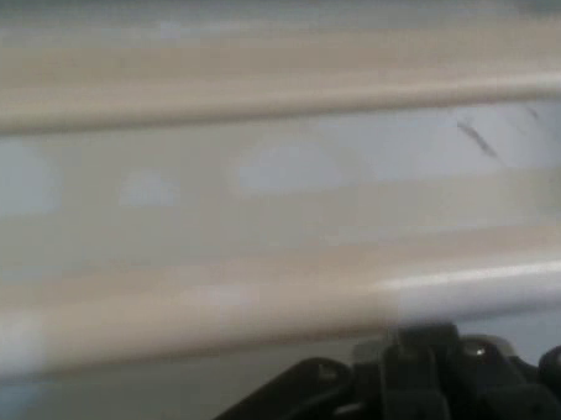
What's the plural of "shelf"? The plural of "shelf" is "shelves".
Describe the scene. The view is a blurry close-up of a pale surface crossed by two beige, rounded, bar-like bands. There are whitish patches and a dark mark between the bands. Black gripper parts show at the lower right.
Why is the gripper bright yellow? It isn't; it's black.
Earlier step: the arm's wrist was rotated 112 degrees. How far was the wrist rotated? 112 degrees
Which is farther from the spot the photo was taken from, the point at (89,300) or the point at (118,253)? That would be the point at (118,253).
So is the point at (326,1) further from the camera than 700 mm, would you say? no
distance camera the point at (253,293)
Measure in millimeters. Somewhere near 144 mm.
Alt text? A blurry close-up of a pale surface with beige horizontal bands and dark gripper parts at the bottom.
